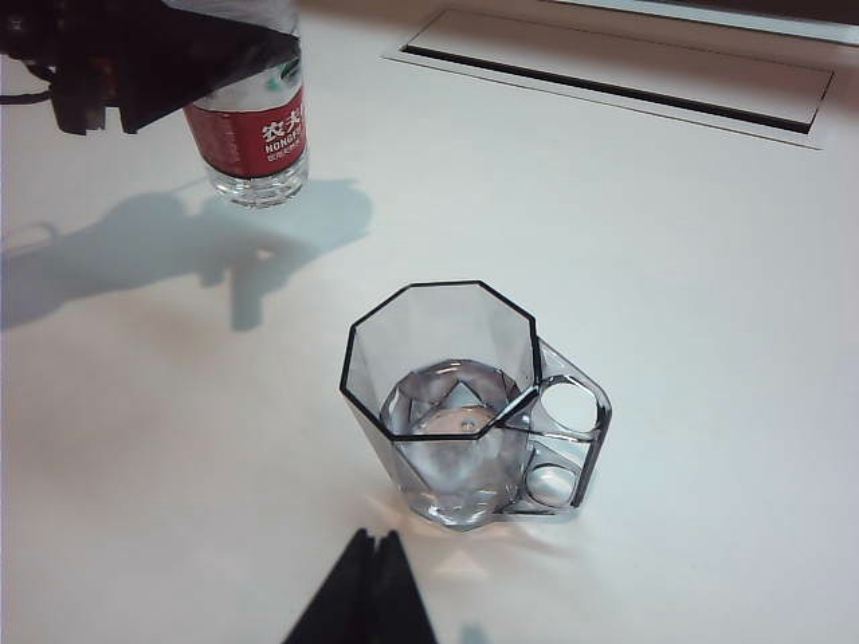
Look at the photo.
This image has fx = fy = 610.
* **TCP lateral offset to the bottle at pixel <248, 130> (centimetres):** 9.3 left
* **approach-axis distance from the fingertips to the bottle at pixel <248, 130> (centimetres):** 25.6
